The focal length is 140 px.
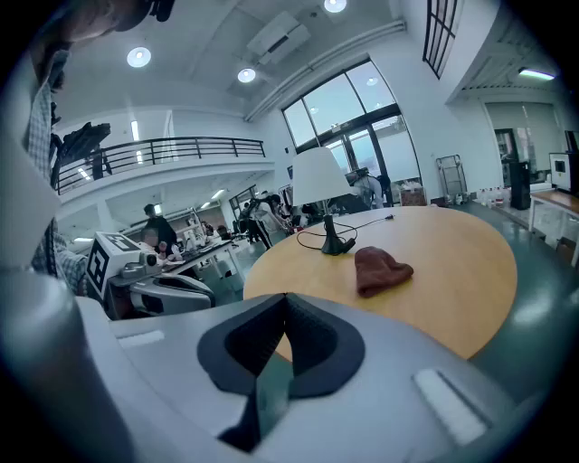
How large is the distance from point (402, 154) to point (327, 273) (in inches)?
161.48

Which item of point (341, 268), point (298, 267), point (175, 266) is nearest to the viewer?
point (341, 268)

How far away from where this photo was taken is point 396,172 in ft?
9.35

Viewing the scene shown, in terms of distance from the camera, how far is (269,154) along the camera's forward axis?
189.14 inches

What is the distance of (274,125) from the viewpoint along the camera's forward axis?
4.25 metres

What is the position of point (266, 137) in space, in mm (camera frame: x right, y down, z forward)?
(-795, -3453, 4625)

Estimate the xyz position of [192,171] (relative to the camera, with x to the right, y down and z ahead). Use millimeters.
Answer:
(-2543, -1533, 3079)

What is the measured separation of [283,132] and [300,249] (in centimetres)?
495.2

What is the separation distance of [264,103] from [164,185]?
4.11 m

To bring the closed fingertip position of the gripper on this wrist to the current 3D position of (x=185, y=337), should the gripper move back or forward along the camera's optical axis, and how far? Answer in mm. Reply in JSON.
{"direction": "back", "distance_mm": 69}

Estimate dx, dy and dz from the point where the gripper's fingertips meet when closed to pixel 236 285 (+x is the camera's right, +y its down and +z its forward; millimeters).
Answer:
(-700, 738, 1657)

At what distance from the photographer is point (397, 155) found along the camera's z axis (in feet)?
8.83

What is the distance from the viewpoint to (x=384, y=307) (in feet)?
0.63

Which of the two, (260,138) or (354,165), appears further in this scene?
(260,138)

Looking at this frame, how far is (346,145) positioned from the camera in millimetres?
3414

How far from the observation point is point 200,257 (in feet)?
4.11

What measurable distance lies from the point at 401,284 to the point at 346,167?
425.8 cm

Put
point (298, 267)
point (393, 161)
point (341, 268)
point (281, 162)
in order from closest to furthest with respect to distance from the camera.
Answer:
1. point (341, 268)
2. point (298, 267)
3. point (393, 161)
4. point (281, 162)

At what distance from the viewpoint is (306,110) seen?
365.6 cm

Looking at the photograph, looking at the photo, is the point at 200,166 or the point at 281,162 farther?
the point at 281,162

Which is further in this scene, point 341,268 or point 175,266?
point 175,266

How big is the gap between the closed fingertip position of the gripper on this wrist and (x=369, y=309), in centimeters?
20.3

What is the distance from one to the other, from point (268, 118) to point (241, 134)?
122.9 cm

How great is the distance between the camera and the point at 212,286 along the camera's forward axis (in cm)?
208.6

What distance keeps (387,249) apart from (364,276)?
179mm

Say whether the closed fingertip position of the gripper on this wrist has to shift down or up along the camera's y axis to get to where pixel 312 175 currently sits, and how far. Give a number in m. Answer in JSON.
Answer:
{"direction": "up", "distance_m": 0.208}

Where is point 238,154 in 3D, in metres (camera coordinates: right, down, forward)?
(-1.617, -2.462, 4.063)
